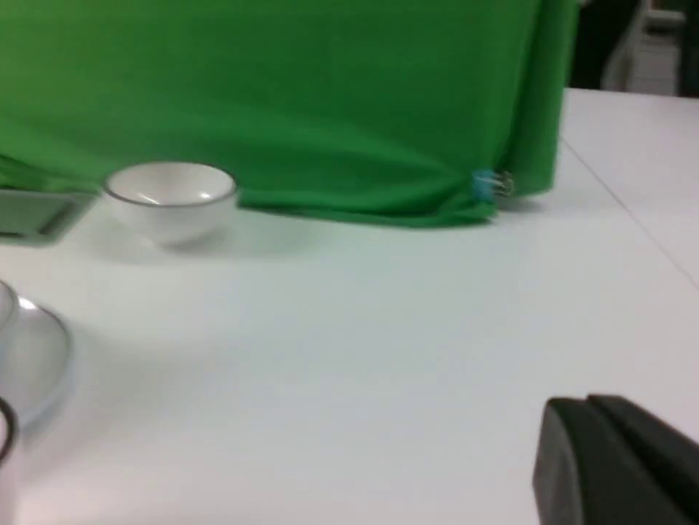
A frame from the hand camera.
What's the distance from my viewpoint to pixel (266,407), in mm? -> Close to 398 mm.
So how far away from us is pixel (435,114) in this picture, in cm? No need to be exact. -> I'd estimate 63 cm.
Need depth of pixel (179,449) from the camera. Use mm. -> 360 mm or so.
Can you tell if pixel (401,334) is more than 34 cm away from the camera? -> Yep.
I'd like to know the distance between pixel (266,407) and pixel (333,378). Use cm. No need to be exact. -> Best guess: 5 cm.
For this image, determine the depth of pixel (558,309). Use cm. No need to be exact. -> Estimated at 53 cm.
